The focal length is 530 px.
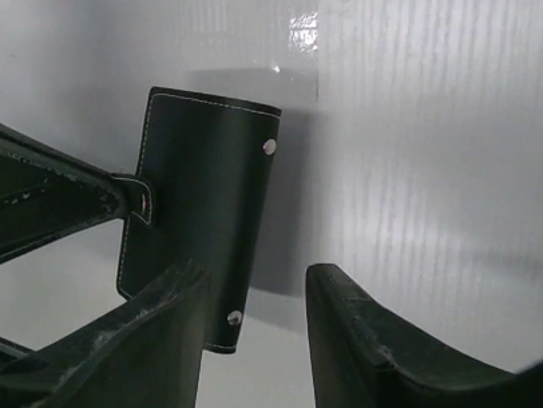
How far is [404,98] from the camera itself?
0.710ft

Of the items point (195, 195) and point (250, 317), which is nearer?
point (195, 195)

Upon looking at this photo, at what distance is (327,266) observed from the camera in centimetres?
13.6

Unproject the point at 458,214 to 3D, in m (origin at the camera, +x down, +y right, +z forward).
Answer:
(0.004, 0.076, 0.214)

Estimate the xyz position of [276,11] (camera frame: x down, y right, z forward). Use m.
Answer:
(-0.087, 0.002, 0.238)

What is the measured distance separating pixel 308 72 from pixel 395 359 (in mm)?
178

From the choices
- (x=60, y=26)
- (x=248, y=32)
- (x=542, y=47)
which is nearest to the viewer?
(x=542, y=47)

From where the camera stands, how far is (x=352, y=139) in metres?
0.23

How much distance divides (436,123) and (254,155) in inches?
2.93

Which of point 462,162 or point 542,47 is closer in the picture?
point 542,47

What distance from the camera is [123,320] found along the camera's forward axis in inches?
3.74

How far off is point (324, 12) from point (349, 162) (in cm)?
6.6

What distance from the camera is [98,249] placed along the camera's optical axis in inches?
12.77

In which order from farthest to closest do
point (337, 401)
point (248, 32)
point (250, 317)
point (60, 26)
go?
1. point (60, 26)
2. point (250, 317)
3. point (248, 32)
4. point (337, 401)

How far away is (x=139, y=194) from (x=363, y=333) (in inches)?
6.63

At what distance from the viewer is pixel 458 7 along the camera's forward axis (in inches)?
7.90

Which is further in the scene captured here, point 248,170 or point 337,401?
point 248,170

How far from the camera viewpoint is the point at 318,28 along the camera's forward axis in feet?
0.75

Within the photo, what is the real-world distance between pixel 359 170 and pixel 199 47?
0.336 feet

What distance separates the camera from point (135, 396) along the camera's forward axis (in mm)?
68

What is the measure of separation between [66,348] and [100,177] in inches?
6.66

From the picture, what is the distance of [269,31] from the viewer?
24.2 centimetres

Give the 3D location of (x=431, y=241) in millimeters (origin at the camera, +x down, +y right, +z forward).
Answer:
(16, 67, 221)
